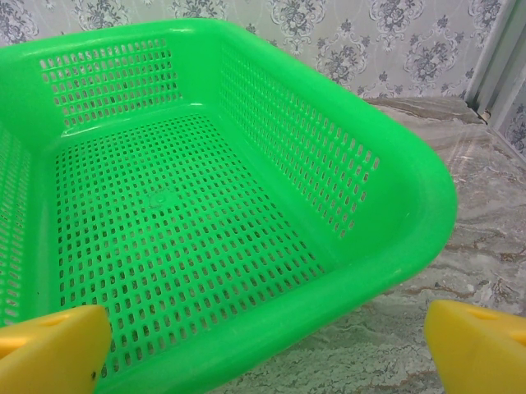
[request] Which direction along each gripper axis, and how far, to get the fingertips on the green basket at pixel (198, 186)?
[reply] 5.9 cm to the left / 4.2 cm down / 19.5 cm forward
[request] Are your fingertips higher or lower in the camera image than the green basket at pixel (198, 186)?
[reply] lower
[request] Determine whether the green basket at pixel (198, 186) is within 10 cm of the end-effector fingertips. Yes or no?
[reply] no
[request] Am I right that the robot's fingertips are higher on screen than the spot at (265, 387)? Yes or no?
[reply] yes
